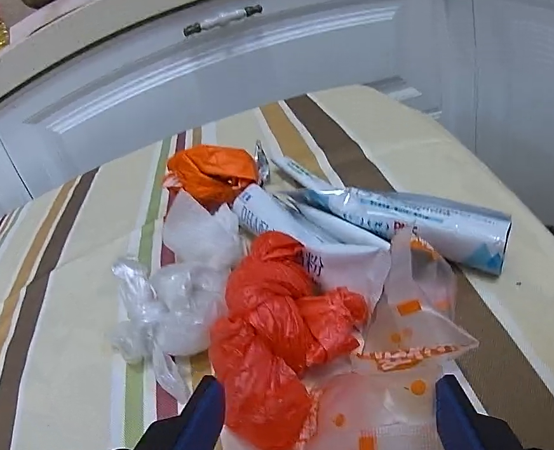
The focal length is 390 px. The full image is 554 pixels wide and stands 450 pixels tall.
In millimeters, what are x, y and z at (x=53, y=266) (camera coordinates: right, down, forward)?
(-207, 29, 317)

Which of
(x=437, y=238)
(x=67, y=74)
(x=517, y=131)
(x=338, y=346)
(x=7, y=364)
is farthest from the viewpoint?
(x=517, y=131)

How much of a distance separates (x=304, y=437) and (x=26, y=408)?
188 millimetres

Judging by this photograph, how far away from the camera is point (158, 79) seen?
554mm

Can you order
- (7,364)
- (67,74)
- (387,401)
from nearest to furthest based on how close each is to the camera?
(387,401)
(7,364)
(67,74)

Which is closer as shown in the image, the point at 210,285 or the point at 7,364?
the point at 210,285

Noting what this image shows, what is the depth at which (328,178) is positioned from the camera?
293 mm

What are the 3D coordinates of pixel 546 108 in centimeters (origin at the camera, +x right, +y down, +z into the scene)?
(41.8, -20.7, 50.4)

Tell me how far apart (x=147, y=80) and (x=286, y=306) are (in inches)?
20.14

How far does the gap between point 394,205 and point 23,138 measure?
0.583 metres

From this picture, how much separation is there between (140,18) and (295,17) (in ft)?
0.781

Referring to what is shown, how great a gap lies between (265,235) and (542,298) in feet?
0.458

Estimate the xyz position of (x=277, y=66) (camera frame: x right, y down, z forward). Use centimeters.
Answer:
(-0.6, -25.8, 60.1)

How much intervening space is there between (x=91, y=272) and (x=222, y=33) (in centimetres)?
42.3

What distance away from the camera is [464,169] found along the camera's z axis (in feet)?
0.858

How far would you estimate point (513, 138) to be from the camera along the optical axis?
0.611 m

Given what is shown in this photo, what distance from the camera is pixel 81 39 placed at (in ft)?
1.526

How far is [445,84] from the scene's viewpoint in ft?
2.331

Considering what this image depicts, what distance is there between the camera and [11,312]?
280 millimetres

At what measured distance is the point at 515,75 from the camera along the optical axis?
54.2cm

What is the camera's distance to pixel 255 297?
0.154m

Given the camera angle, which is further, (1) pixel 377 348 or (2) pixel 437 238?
(2) pixel 437 238

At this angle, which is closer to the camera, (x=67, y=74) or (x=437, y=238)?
(x=437, y=238)
